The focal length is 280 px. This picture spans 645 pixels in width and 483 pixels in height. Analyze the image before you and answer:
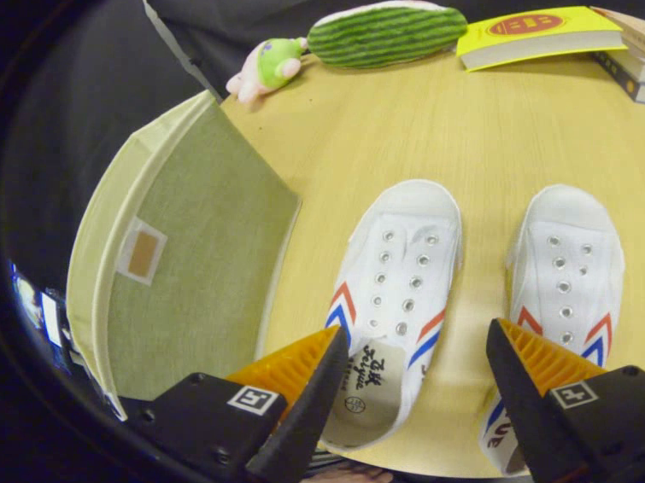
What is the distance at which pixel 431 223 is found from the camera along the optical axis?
18.9cm

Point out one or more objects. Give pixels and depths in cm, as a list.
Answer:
- yellow book (538,36): 17.6 cm
- table (504,130): 23.1 cm

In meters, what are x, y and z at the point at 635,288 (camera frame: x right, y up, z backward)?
(0.236, -0.056, -0.105)

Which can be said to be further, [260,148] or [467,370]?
[260,148]

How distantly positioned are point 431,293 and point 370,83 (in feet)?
1.38

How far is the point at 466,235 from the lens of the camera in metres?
0.21

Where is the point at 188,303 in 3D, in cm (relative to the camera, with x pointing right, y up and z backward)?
(-11.5, -5.8, -20.0)

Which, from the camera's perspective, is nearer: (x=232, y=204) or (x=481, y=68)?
(x=232, y=204)

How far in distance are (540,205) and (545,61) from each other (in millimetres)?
381

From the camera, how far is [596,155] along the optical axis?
0.525ft

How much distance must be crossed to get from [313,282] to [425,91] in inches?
13.11

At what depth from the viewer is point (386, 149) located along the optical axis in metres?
0.30

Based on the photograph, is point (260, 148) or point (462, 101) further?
point (260, 148)

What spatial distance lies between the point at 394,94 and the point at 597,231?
0.35m

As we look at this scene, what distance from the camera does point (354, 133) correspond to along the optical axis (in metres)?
0.34

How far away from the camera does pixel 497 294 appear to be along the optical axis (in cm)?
17.5

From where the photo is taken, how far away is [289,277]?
0.930 feet

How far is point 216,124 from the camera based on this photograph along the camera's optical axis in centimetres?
20.5
